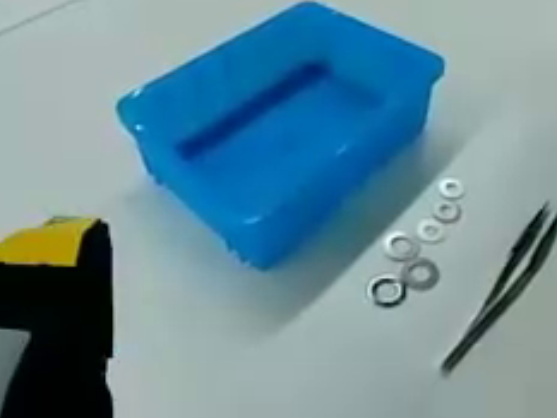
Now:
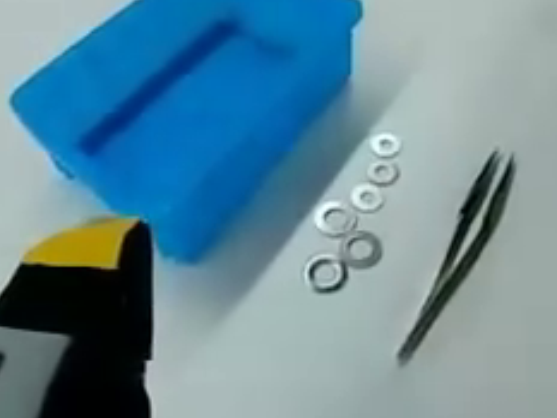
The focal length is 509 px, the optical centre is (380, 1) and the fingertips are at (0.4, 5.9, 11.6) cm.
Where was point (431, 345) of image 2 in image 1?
[472, 361]
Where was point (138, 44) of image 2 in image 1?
[238, 72]
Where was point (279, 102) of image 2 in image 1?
[361, 138]
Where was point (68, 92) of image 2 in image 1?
[171, 105]
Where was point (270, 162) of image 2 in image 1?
[346, 190]
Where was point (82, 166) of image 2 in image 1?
[174, 173]
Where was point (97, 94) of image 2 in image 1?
[196, 111]
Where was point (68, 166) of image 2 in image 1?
[159, 171]
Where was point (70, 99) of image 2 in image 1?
[173, 111]
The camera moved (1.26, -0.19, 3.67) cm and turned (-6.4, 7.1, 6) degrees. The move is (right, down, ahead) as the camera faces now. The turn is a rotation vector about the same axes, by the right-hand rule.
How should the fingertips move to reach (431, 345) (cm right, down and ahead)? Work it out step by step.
In image 1: (472, 361)
Lens distortion: too large to triangulate
Estimated depth ~ 17.3 cm
Right of the camera ~ 2.1 cm
Down from the camera ~ 14.1 cm
From the fingertips = (right, down, depth) - fingertips = (2.1, 14.1, 17.3) - (0.4, 5.9, 11.6) = (1.7, 8.2, 5.7) cm
Would closing now pinch that exact spot? no
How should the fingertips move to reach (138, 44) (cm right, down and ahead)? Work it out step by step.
In image 1: (238, 72)
Lens distortion: too large to triangulate
Estimated depth ~ 27.9 cm
Right of the camera ~ -14.5 cm
Down from the camera ~ 2.6 cm
From the fingertips = (right, down, depth) - fingertips = (-14.5, 2.6, 27.9) - (0.4, 5.9, 11.6) = (-14.9, -3.3, 16.3) cm
Would closing now pinch that exact spot? no
